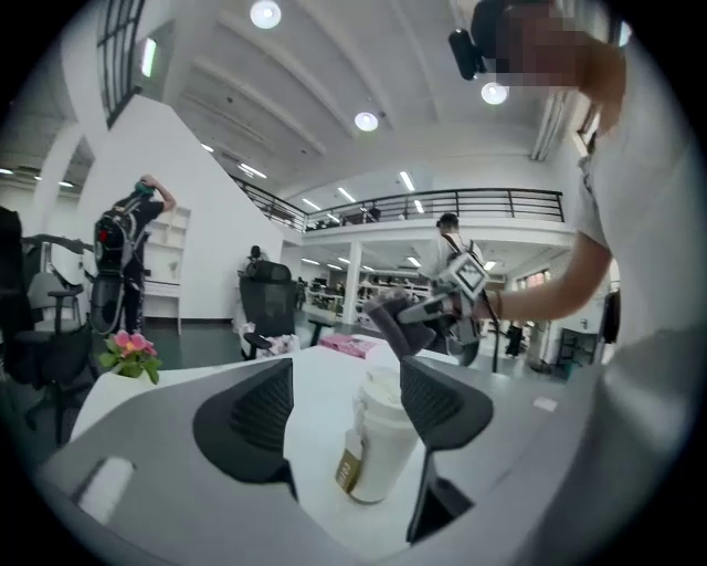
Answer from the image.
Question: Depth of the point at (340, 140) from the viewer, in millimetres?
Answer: about 4837 millimetres

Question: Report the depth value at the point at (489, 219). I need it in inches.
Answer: about 111.3 inches

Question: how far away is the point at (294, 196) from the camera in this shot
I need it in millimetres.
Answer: about 6264 millimetres

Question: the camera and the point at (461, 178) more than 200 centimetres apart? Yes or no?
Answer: yes

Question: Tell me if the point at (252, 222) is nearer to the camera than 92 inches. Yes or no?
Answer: no

